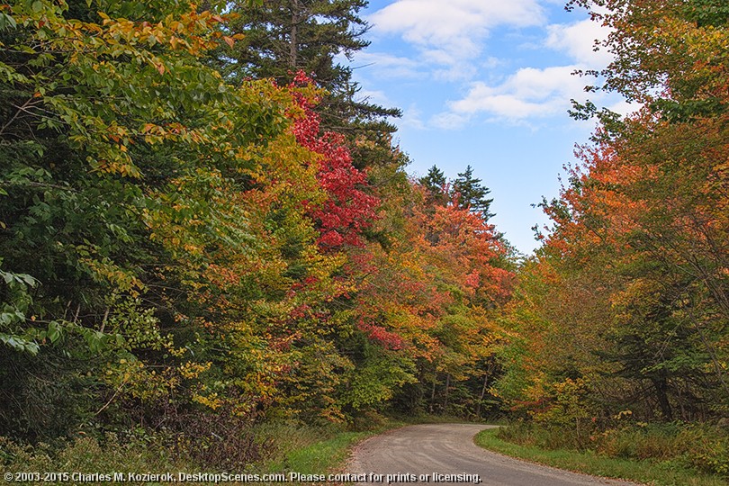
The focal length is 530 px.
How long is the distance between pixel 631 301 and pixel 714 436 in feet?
13.1

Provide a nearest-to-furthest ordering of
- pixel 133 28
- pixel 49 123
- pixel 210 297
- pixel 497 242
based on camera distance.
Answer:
pixel 133 28 → pixel 49 123 → pixel 210 297 → pixel 497 242

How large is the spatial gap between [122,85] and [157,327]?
714cm

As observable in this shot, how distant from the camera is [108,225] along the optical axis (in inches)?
214

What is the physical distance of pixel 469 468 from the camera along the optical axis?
13539 millimetres

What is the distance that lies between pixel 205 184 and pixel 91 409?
5667mm

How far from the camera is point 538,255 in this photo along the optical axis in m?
27.5

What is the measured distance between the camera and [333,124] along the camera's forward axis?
76.5 feet

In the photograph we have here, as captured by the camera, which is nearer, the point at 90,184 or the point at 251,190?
the point at 90,184

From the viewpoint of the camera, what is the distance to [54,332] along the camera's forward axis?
4.06m

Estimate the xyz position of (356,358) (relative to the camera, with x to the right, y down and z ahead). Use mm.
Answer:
(-375, 5667, 25828)

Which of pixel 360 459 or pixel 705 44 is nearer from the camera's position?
pixel 705 44

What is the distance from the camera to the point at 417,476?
11727mm

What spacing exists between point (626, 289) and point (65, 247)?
14836 mm

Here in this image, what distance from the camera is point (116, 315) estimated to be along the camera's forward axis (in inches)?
376

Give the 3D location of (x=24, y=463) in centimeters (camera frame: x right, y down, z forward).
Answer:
(-416, 270, 646)

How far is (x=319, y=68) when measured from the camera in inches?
926

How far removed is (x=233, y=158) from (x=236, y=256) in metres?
5.25

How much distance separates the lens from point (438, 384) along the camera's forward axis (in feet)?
153

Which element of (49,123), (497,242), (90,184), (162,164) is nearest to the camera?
(49,123)

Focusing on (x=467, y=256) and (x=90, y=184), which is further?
(x=467, y=256)

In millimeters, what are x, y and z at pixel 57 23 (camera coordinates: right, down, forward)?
(-2380, -1697, 4082)

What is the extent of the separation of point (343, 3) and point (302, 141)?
29.1ft
